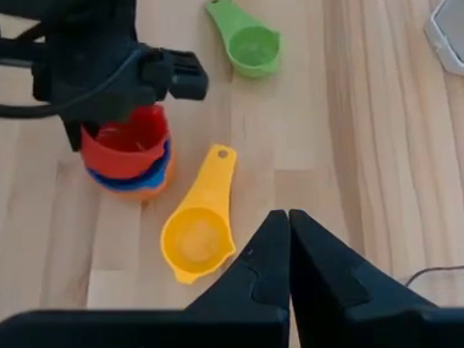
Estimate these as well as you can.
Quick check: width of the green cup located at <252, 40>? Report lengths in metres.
0.051 m
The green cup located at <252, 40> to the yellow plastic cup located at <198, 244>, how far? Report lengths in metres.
0.240 m
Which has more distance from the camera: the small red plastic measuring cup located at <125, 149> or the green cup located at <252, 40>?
the green cup
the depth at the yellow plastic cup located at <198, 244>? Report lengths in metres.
0.383 m
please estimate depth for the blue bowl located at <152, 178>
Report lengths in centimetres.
35.7 cm
